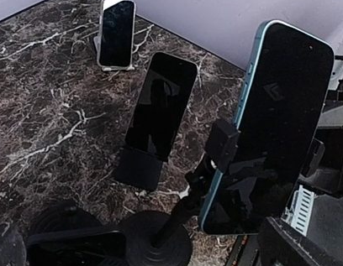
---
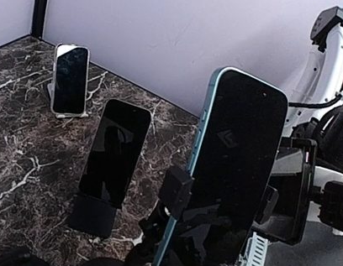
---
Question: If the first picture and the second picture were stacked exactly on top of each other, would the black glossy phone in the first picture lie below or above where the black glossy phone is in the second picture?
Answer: above

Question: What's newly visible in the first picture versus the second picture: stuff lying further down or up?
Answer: down

